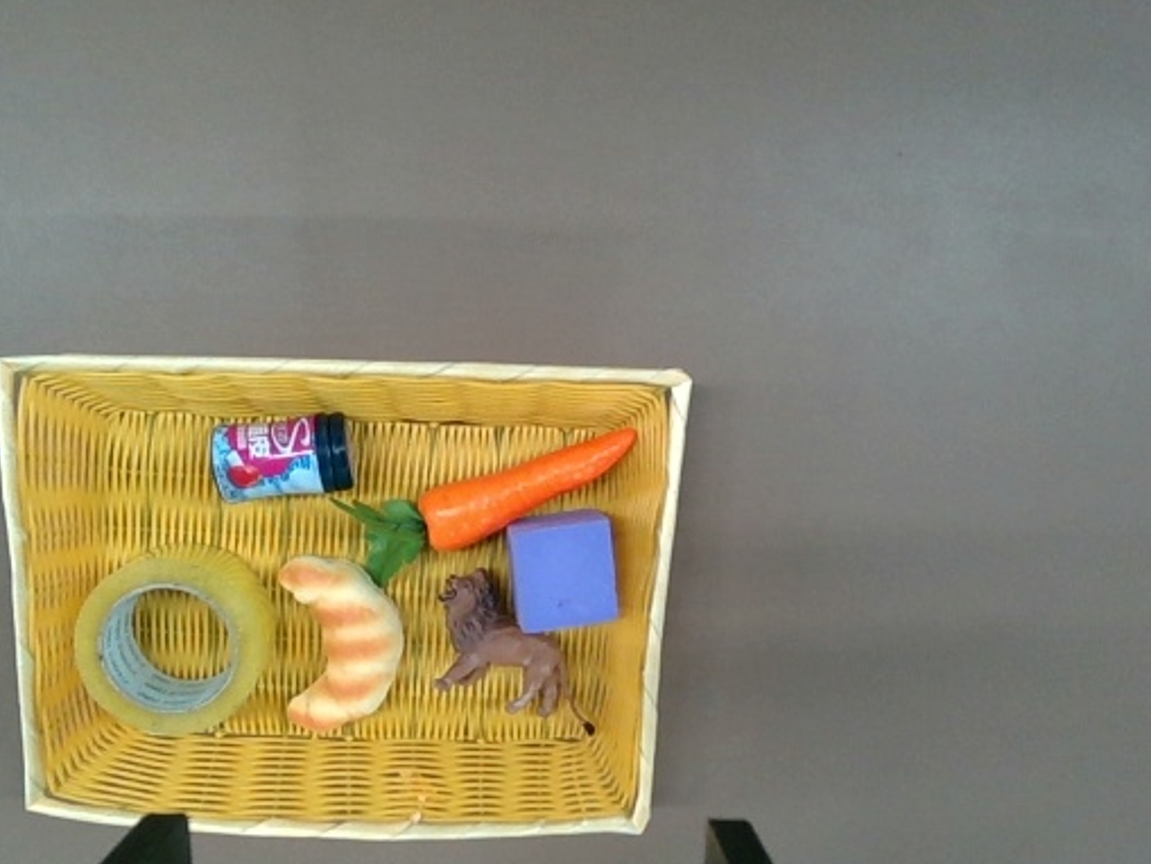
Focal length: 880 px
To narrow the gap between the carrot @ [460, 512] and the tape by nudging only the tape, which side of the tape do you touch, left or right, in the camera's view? Left.
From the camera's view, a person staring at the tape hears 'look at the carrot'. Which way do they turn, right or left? Right.
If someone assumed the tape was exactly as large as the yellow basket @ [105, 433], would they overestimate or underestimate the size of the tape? Overestimate.
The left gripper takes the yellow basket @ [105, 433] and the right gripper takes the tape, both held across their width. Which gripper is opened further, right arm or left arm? Left arm.
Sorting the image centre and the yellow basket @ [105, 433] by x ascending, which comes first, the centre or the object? The object.
